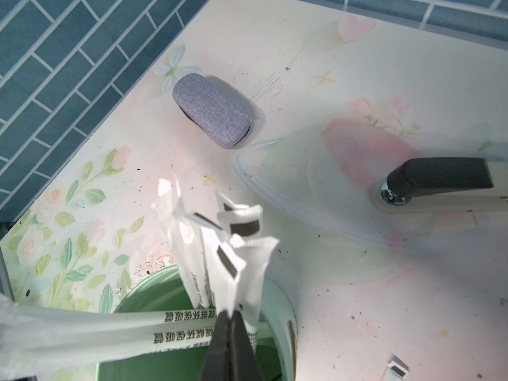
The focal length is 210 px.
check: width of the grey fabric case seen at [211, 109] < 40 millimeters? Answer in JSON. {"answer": false}
